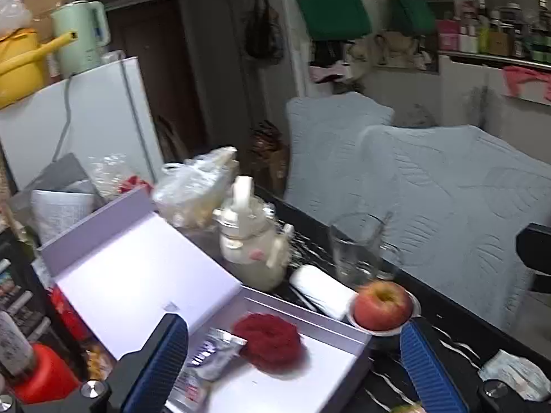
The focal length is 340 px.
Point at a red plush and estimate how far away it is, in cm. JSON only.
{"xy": [271, 347], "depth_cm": 42.4}
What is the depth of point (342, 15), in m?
1.743
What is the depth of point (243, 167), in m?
3.392
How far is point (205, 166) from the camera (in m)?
0.626
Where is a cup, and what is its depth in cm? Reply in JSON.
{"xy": [349, 259], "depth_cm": 51.2}
